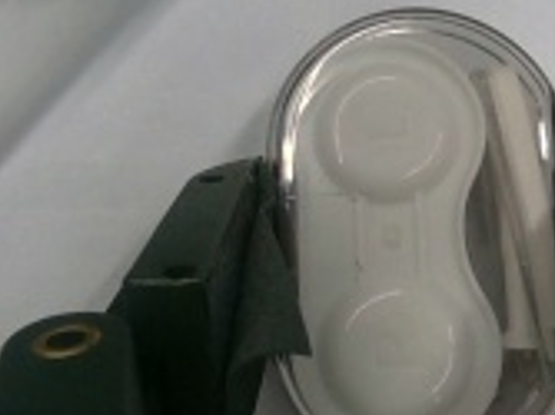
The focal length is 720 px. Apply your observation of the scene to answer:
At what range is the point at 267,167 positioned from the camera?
0.11 m

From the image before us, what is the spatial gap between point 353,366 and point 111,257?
0.05 meters

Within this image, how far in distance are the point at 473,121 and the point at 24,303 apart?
0.232 ft

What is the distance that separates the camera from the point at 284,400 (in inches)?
4.16

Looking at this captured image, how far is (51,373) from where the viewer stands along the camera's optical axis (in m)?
0.07

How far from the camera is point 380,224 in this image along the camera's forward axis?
0.285 feet

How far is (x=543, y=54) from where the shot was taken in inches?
4.58

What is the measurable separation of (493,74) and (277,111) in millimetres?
29

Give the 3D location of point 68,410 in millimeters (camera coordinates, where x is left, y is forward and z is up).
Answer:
(18, 64, -18)

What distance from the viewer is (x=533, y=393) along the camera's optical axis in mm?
87

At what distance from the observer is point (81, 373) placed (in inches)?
2.70

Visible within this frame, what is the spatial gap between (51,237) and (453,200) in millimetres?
62

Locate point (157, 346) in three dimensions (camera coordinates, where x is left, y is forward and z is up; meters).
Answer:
(0.012, 0.076, -0.014)

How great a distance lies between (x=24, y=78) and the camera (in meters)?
0.12

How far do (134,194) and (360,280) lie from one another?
0.04 meters

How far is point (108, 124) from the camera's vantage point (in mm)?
119

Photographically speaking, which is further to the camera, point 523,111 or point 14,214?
point 14,214

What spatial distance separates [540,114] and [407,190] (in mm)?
23

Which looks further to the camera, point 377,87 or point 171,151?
point 171,151

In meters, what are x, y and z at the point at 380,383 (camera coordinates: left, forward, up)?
(-0.012, 0.082, -0.020)

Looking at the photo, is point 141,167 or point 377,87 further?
point 141,167
